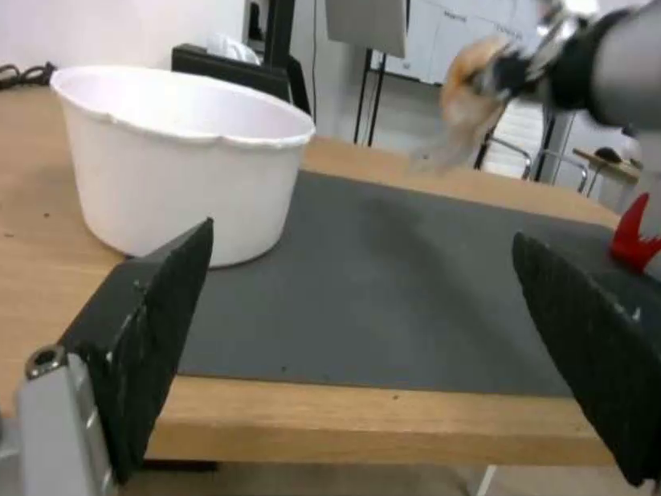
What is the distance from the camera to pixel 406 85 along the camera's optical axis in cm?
304.7

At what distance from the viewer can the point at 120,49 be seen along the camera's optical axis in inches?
28.52

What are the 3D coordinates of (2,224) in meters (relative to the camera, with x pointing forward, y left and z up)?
(0.327, 0.278, 0.015)

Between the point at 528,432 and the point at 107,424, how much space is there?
0.912 ft

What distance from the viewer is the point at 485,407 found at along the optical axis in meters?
0.281

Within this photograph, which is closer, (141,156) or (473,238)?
(141,156)

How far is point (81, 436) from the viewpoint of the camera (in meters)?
0.064

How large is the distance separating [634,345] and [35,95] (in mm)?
790

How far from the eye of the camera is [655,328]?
0.078m

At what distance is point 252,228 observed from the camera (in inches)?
13.23

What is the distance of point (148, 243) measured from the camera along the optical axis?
0.306 m

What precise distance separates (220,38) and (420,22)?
7.749ft

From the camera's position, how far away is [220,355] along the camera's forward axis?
262 mm

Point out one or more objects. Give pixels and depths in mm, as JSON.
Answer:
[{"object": "white bowl", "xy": [178, 170], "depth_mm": 280}]

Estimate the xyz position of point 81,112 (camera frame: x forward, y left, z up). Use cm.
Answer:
(27.3, 17.6, 7.1)

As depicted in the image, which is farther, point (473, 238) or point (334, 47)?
point (334, 47)

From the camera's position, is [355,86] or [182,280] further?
[355,86]

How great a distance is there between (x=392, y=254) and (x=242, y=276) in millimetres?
177
